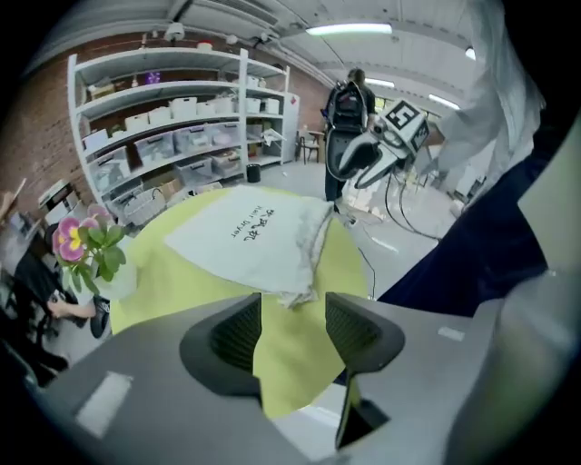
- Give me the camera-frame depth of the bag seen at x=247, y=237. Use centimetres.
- 24.5 centimetres.
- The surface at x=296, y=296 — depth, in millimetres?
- 160 millimetres.
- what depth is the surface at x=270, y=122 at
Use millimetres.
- 2296 millimetres.
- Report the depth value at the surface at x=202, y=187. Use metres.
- 1.544 metres.
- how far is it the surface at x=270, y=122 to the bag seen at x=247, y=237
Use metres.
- 2.969 metres.
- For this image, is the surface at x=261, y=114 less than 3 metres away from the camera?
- Yes.
